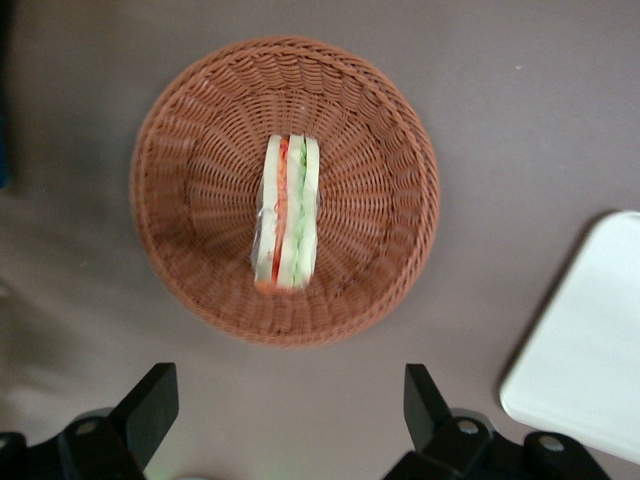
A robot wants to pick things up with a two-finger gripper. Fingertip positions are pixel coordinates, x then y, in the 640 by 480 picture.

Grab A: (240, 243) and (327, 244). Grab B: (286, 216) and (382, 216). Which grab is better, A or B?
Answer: A

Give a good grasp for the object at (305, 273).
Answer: [[238, 232], [332, 229]]

